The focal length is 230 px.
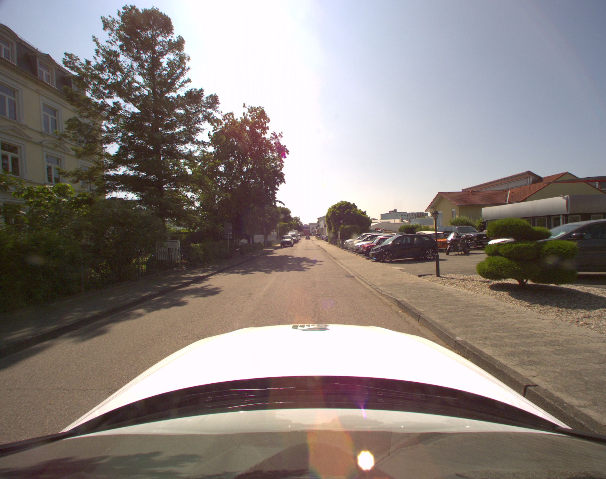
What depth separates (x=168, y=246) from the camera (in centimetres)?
1320

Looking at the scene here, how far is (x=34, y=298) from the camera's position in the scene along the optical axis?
5.62 meters

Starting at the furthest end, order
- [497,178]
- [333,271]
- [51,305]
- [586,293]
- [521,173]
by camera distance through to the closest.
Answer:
[497,178] > [521,173] > [333,271] > [51,305] > [586,293]

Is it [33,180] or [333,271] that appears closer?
[333,271]

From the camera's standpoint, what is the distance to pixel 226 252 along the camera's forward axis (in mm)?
17863

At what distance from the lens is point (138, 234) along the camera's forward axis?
8.77 m

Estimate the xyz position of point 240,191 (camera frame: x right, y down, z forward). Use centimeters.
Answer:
(-579, -400, 1959)

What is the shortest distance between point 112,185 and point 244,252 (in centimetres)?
1290

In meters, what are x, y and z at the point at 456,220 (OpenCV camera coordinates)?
(16.34, -1.91, 24.82)

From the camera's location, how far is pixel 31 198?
41.8 ft

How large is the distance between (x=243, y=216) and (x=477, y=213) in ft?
94.5

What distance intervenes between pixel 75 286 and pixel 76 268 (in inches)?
20.7

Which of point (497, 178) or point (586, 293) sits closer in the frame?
point (586, 293)

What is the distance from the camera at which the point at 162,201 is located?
37.8ft

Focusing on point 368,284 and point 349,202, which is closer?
point 368,284

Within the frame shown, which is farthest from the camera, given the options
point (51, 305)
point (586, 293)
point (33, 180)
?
point (33, 180)

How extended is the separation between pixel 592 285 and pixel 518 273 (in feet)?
10.3

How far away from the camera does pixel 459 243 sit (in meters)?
15.2

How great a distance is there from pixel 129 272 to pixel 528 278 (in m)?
12.2

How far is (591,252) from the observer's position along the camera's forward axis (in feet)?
21.2

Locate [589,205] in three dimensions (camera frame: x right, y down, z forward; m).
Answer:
(19.64, -2.24, 15.74)

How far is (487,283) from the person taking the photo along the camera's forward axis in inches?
236

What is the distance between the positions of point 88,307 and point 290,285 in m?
5.18
